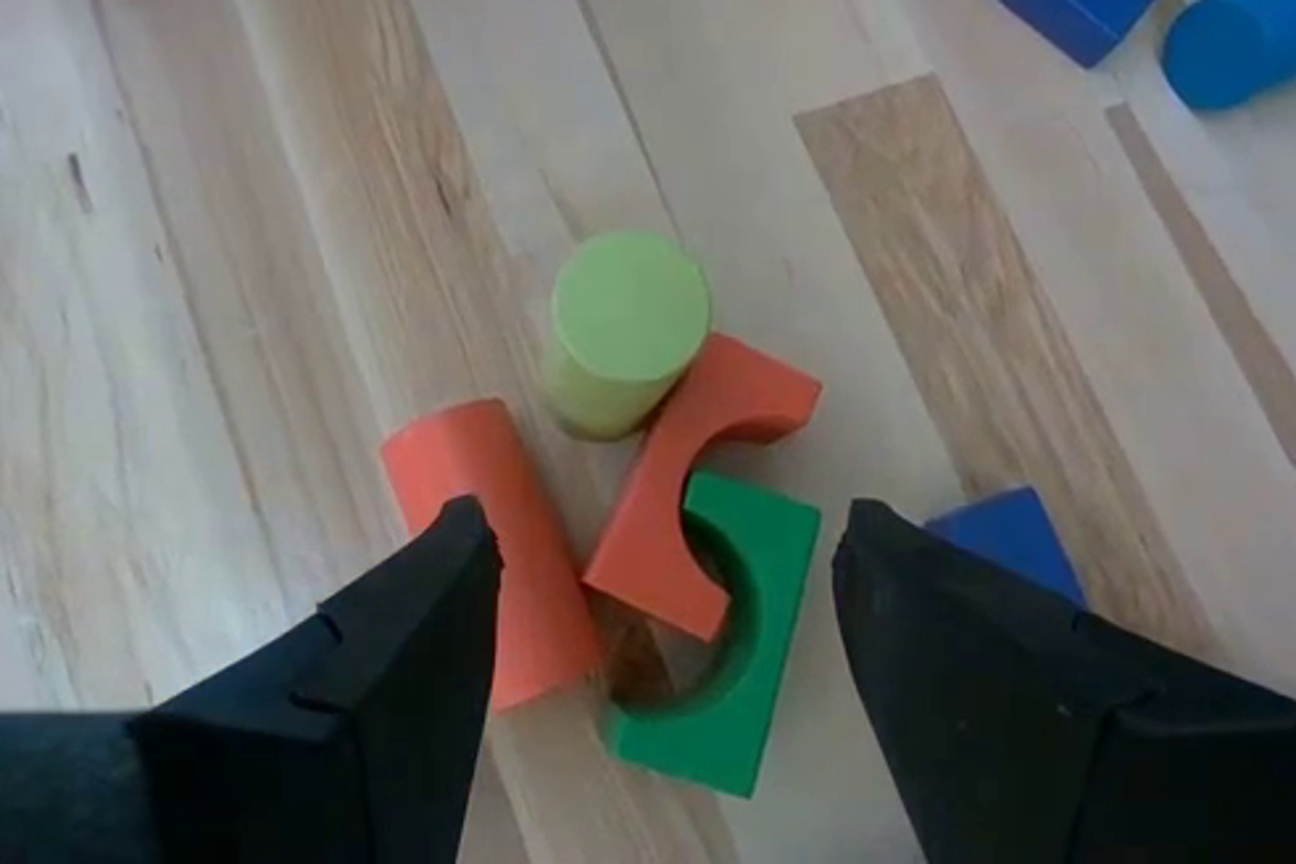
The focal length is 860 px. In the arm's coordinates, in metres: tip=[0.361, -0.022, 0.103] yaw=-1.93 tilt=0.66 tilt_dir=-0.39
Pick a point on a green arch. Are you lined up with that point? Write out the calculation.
Green arch: pixel (749, 641)
Spot straight below the gripper: (629, 591)
Offset right in the picture ≈ 0.026 m
Offset up in the picture ≈ -0.009 m
Picture right, in the arm's axes = (cos(yaw), sin(yaw)) = (cos(-1.93), sin(-1.93)) = (-0.352, -0.936)
Picture up, in the arm's axes = (-sin(yaw), cos(yaw)) = (0.936, -0.352)
Move = offset right × picture right + offset up × picture up = 0.026 × (-0.352, -0.936) + (-0.009) × (0.936, -0.352) = (-0.018, -0.021) m
Goal = tip + move = (0.361, -0.022) + (-0.018, -0.021) = (0.343, -0.043) m
Distance to move = √((-0.018)² + (-0.021)²) = 0.028 m
Lined up (within 0.02 m)? 0.028 ≥ 0.02, so no
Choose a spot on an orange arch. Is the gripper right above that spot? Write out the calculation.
Orange arch: pixel (715, 443)
Spot straight below the gripper: (629, 591)
Offset right in the picture ≈ 0.021 m
Offset up in the picture ≈ 0.033 m
Picture right, in the arm's axes = (cos(yaw), sin(yaw)) = (cos(-1.93), sin(-1.93)) = (-0.352, -0.936)
Picture up, in the arm's axes = (-sin(yaw), cos(yaw)) = (0.936, -0.352)
Move = offset right × picture right + offset up × picture up = 0.021 × (-0.352, -0.936) + 0.033 × (0.936, -0.352) = (0.023, -0.031) m
Goal = tip + move = (0.361, -0.022) + (0.023, -0.031) = (0.384, -0.053) m
Distance to move = √(0.023² + (-0.031)²) = 0.039 m
Lined up (within 0.02 m)? 0.039 ≥ 0.02, so no
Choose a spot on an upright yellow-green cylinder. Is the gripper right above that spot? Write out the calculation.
Upright yellow-green cylinder: pixel (617, 325)
Spot straight below the gripper: (629, 591)
Offset right in the picture ≈ -0.004 m
Offset up in the picture ≈ 0.044 m
Picture right, in the arm's axes = (cos(yaw), sin(yaw)) = (cos(-1.93), sin(-1.93)) = (-0.352, -0.936)
Picture up, in the arm's axes = (-sin(yaw), cos(yaw)) = (0.936, -0.352)
Move = offset right × picture right + offset up × picture up = -0.004 × (-0.352, -0.936) + 0.044 × (0.936, -0.352) = (0.043, -0.012) m
Goal = tip + move = (0.361, -0.022) + (0.043, -0.012) = (0.404, -0.034) m
Distance to move = √(0.043² + (-0.012)²) = 0.045 m
Lined up (within 0.02 m)? 0.045 ≥ 0.02, so no
